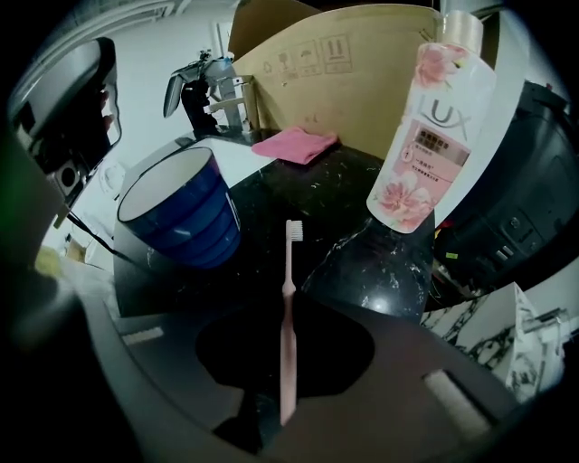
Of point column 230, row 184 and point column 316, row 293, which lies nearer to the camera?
point column 316, row 293
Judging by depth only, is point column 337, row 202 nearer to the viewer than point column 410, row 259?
no
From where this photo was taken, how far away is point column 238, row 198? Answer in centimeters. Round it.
approx. 19cm
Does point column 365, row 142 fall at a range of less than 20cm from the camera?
no
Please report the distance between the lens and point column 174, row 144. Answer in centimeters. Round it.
approx. 48cm
